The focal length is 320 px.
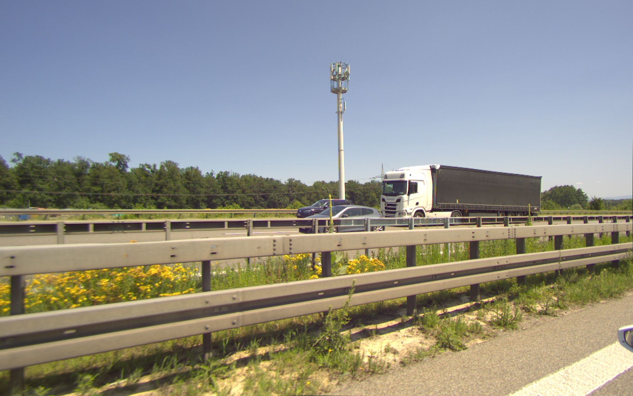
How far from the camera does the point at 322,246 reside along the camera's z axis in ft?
11.2

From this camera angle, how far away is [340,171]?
256 feet

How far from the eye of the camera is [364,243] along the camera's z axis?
3.71 metres

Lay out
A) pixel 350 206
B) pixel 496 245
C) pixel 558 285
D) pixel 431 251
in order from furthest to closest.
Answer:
pixel 350 206 > pixel 496 245 > pixel 431 251 > pixel 558 285

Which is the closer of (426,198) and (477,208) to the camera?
(426,198)

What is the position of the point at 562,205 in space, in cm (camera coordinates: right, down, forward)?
(4649, 94, 6192)

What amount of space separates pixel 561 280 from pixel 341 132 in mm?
74603

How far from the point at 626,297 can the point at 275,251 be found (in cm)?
580

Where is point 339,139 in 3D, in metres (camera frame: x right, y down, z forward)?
(4.86, -14.18, 78.16)

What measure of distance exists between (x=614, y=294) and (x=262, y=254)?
19.9ft

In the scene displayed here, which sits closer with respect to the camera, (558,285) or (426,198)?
(558,285)

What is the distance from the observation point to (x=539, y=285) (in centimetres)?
524

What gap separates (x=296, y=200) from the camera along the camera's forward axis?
37536 millimetres

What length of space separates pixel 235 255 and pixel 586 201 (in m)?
91.3

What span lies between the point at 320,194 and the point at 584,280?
185 inches

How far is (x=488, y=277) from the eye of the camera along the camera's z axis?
14.9ft

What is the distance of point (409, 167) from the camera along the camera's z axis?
23.6 metres

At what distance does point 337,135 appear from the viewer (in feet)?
257

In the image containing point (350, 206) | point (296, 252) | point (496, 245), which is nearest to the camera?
point (296, 252)

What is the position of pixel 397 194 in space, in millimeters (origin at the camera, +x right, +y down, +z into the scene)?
(5537, -418, 22934)

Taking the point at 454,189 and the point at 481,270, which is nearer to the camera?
the point at 481,270

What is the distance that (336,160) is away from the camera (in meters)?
79.0

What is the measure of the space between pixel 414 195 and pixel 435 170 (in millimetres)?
2452
